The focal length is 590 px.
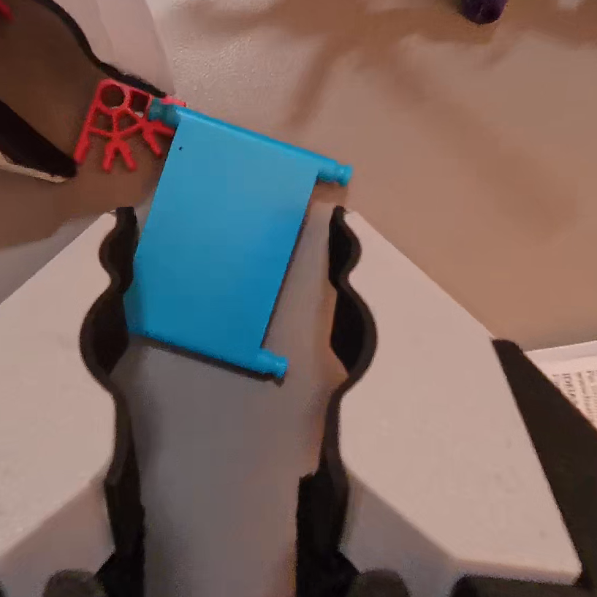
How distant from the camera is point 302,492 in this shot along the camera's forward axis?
0.531 ft

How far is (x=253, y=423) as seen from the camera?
161 mm

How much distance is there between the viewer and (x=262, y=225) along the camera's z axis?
15.1cm

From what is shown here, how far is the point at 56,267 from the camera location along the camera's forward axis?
10.3 centimetres

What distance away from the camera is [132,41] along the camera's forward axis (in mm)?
117

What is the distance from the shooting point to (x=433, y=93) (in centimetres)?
16.7

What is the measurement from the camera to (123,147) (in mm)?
147

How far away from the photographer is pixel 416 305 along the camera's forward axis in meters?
0.10
